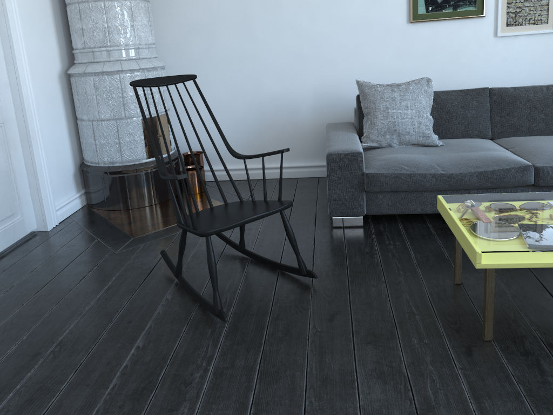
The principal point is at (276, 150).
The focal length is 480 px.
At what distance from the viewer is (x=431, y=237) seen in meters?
2.71

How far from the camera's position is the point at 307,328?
76.3 inches

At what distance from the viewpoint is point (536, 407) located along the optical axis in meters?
1.46

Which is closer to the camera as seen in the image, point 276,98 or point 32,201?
point 32,201

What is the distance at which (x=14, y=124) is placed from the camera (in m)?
3.05

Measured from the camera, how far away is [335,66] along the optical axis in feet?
12.6

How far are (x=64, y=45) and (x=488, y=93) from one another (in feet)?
10.3

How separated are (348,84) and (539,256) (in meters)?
2.40

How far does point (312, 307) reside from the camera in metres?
2.09

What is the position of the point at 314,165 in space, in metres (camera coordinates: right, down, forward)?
(0.32, 0.12, 4.02)

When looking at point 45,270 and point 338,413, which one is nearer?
point 338,413

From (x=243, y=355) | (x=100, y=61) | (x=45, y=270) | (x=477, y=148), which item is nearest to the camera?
(x=243, y=355)

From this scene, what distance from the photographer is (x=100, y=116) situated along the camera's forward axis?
3.42 metres

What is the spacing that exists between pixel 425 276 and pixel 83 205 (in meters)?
2.64

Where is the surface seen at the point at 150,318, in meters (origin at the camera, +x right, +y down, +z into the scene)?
(-0.55, 0.74, 2.09)

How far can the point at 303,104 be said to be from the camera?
12.9 ft

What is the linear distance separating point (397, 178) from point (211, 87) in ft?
6.11

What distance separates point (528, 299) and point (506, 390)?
0.62m

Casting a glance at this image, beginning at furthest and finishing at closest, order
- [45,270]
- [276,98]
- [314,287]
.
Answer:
[276,98]
[45,270]
[314,287]

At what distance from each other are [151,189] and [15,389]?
1967mm

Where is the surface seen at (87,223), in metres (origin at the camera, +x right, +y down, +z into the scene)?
(-1.32, 0.51, 3.33)

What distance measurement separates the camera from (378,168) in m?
2.84

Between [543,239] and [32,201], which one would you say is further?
[543,239]
